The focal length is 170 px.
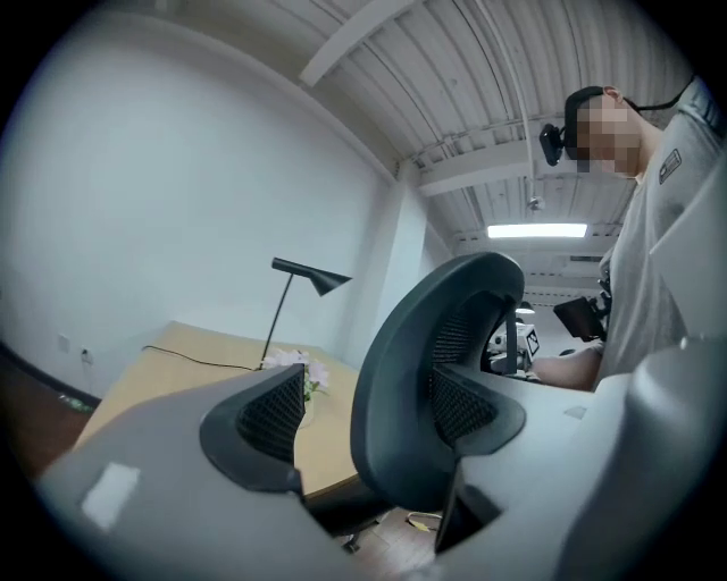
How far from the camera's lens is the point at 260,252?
0.96 meters

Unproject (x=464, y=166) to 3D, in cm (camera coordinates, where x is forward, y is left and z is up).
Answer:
(140.0, -99.9, 122.1)

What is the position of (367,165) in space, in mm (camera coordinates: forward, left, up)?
(1530, -15, 1225)

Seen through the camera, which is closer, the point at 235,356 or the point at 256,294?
the point at 235,356

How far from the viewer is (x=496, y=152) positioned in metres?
1.16

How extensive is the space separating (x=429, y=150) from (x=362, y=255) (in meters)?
1.40

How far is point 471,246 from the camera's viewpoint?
2949 millimetres

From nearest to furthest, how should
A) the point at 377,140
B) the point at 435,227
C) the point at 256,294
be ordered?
the point at 256,294, the point at 377,140, the point at 435,227

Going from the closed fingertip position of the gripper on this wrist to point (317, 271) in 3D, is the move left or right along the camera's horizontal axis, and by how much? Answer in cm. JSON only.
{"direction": "left", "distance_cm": 18.9}

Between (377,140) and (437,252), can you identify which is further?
(437,252)

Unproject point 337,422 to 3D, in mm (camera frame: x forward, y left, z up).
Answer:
(419, 82, -401)

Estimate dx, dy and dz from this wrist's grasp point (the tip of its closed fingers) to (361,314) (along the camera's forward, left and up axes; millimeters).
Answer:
(1387, 44, -206)

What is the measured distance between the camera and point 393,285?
5.005 feet

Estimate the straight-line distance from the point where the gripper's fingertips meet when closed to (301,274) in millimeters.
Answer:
584

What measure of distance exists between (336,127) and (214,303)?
166.5cm

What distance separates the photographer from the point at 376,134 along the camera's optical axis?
4.723ft

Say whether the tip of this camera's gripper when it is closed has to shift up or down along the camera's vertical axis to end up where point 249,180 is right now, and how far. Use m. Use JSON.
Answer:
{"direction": "up", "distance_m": 0.710}

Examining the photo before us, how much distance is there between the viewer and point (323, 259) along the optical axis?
4.224ft

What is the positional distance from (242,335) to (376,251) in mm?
1285

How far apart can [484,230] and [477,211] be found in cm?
49.4

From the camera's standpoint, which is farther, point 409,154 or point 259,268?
point 409,154

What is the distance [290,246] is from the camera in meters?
1.10

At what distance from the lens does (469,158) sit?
136.9 cm

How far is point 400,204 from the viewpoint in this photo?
1586mm

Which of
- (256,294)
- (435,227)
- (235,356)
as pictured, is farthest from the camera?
(435,227)

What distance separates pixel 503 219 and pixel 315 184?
106.92 inches

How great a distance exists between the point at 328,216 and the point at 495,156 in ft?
5.54
